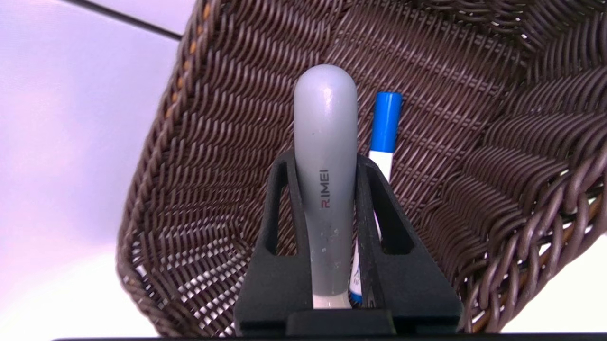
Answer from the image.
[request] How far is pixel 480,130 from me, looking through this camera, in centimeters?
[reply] 18.6cm
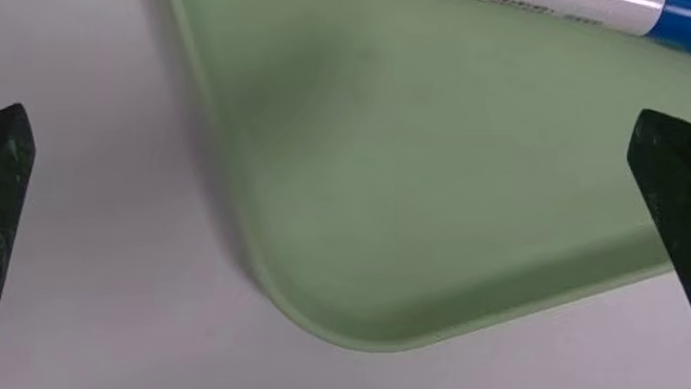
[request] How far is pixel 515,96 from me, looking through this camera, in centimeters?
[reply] 20.5cm
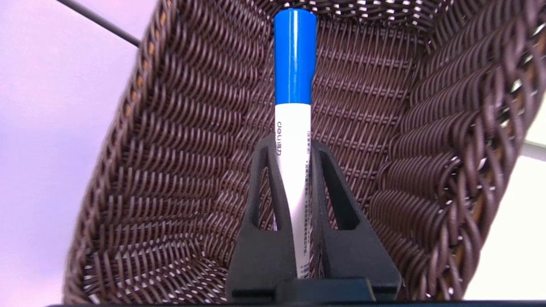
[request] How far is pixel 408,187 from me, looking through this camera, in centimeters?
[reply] 15.2cm
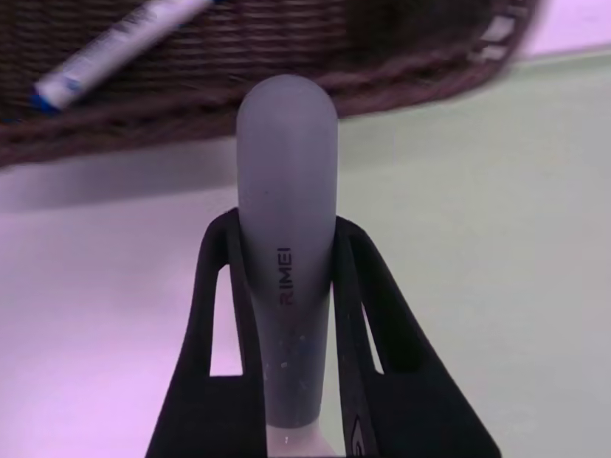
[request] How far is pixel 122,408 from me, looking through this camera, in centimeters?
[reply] 26.7cm
